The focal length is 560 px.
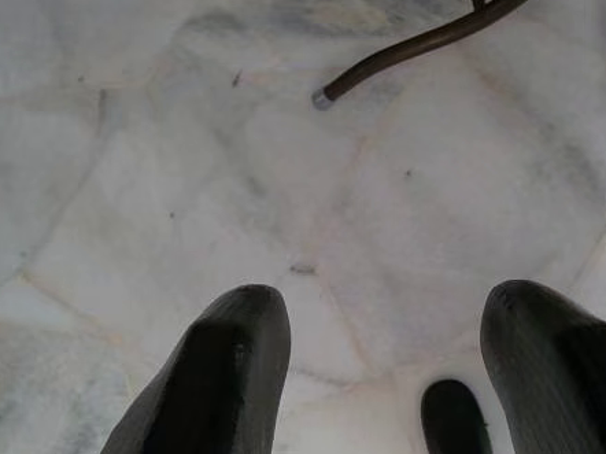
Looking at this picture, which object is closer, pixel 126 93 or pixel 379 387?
pixel 379 387

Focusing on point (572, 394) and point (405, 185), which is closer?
point (572, 394)

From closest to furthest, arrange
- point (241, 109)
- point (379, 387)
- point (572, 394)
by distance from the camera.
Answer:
point (572, 394), point (379, 387), point (241, 109)

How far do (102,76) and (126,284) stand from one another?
0.32 meters

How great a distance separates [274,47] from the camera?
0.80 m

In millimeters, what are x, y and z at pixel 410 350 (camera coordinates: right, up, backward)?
(132, -151, -667)

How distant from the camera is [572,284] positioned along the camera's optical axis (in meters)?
0.65

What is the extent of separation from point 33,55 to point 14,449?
569mm

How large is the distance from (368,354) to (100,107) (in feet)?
1.73

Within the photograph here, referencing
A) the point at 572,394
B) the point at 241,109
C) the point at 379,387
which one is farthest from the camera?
the point at 241,109

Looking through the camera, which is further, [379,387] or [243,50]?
[243,50]

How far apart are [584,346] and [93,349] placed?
77.3cm

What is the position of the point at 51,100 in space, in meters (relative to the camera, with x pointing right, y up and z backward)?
(-0.369, 0.185, -0.869)

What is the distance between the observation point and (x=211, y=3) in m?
0.85

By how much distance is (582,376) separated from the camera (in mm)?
63

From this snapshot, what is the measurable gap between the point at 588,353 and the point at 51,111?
0.91 m

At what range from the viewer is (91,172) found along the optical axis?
82.5 cm

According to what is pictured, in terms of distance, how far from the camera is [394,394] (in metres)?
0.66

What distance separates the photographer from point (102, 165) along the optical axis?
32.41 inches

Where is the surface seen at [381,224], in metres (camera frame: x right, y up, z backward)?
(0.102, 0.002, -0.712)

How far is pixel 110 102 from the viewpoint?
2.776ft

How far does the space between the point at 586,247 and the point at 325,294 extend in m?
0.33

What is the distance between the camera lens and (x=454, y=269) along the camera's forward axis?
680mm
